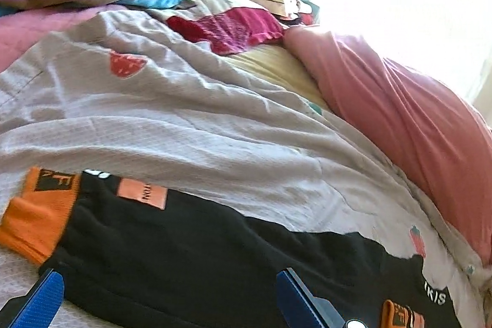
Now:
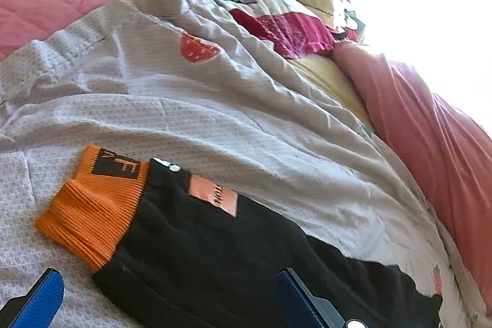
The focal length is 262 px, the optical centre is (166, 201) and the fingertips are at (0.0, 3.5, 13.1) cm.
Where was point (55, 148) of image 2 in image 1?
[6, 175]
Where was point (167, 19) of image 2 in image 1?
[96, 42]
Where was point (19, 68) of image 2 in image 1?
out of view
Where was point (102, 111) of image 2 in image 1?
[41, 137]
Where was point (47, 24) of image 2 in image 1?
out of view
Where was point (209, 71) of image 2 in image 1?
[140, 82]
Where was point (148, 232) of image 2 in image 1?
[81, 232]
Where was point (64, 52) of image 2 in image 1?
[9, 91]
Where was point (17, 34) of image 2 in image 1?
out of view
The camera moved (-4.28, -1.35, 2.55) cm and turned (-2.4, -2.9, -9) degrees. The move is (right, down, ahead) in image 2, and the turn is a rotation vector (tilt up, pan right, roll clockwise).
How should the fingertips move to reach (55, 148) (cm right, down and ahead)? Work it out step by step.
Match in image 1: (6, 175)
Lens distortion: too large to triangulate
Depth by eye ≈ 17.4 cm
Right of the camera ≈ -8.1 cm
Down from the camera ≈ -3.8 cm
From the fingertips = (right, down, depth) - fingertips = (-8.1, -3.8, 17.4) - (0.0, 3.5, 13.1) = (-8.1, -7.3, 4.3) cm
Would closing now pinch that exact spot? no
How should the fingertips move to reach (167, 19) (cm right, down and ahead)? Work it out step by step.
Match in image 1: (96, 42)
Lens distortion: too large to triangulate
Depth by eye ≈ 24.5 cm
Right of the camera ≈ 0.0 cm
Down from the camera ≈ -20.7 cm
From the fingertips = (right, down, depth) - fingertips = (0.0, -20.7, 24.5) - (0.0, 3.5, 13.1) = (0.0, -24.2, 11.4) cm
Would closing now pinch that exact spot? no
